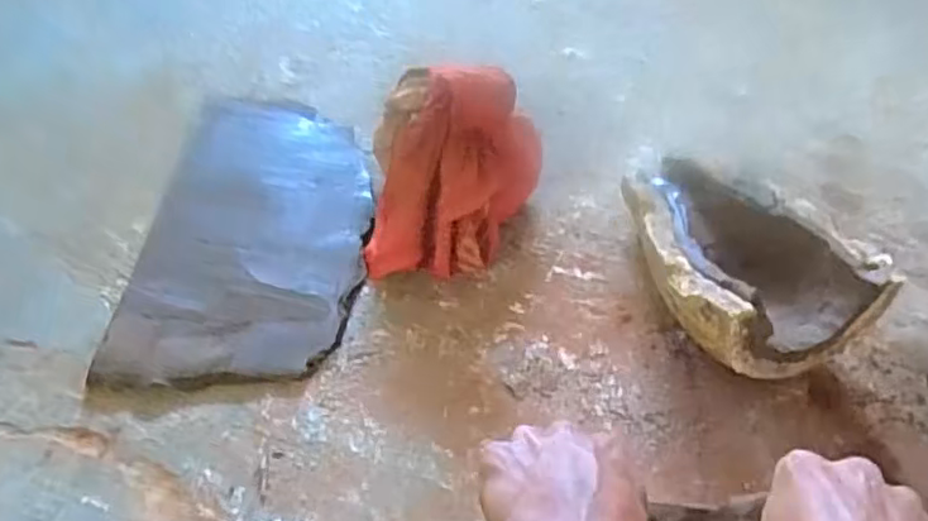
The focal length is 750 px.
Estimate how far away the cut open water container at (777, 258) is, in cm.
67.2
